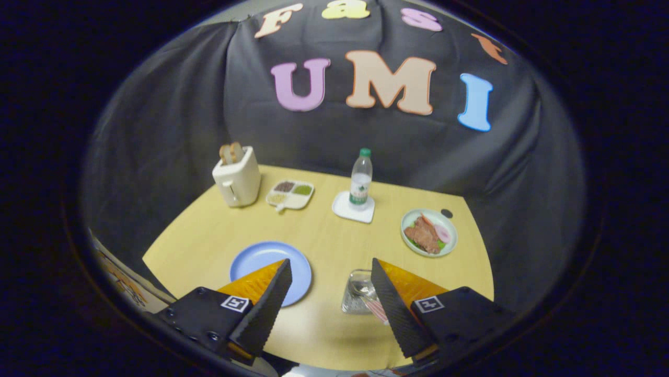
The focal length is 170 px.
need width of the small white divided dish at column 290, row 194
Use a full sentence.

In reality, the small white divided dish at column 290, row 194 is 17.2 centimeters wide.

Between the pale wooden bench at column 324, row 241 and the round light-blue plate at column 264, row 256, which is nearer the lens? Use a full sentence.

Of the round light-blue plate at column 264, row 256 and the pale wooden bench at column 324, row 241, the camera is closer to the round light-blue plate.

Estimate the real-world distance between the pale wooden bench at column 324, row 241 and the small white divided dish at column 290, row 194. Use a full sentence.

The actual distance between the pale wooden bench at column 324, row 241 and the small white divided dish at column 290, row 194 is close to 24.2 centimeters.

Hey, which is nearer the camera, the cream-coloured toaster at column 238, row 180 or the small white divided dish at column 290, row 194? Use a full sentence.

Of the cream-coloured toaster at column 238, row 180 and the small white divided dish at column 290, row 194, the shallower in depth is the cream-coloured toaster.

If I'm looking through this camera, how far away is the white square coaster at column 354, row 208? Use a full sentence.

As far as I can tell, the white square coaster at column 354, row 208 is 55.2 centimeters from the camera.

